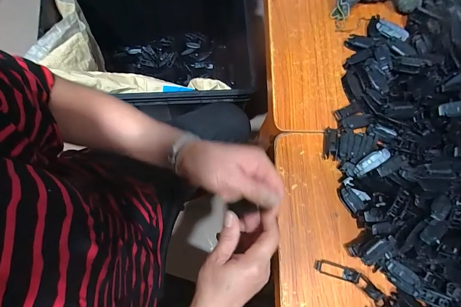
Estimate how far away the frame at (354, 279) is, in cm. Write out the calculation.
Edge pixels: (317, 260), (385, 297)
Real span ≈ 10.6 cm
Apparent span = √((385 - 317)² + (297 - 260)²) = 77 px
Focal length ≈ 260 px
Distance from the camera = focal length · real span / apparent span = 260 · 10.6 / 77 = 35.8 cm
